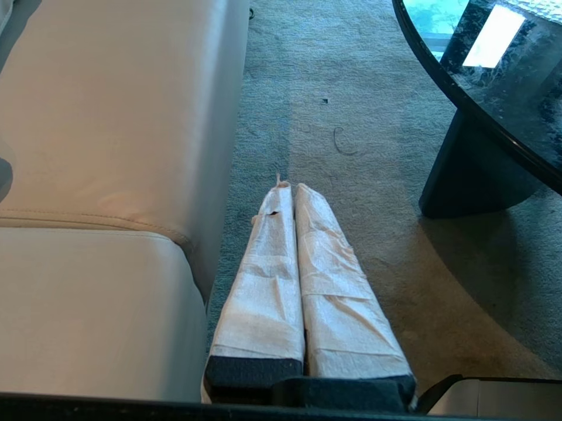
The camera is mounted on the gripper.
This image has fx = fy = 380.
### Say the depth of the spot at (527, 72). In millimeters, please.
454

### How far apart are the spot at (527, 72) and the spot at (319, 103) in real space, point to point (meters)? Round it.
0.63

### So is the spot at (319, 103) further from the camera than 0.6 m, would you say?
yes

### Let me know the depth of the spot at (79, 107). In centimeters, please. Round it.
39

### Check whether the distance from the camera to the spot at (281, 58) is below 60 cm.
no

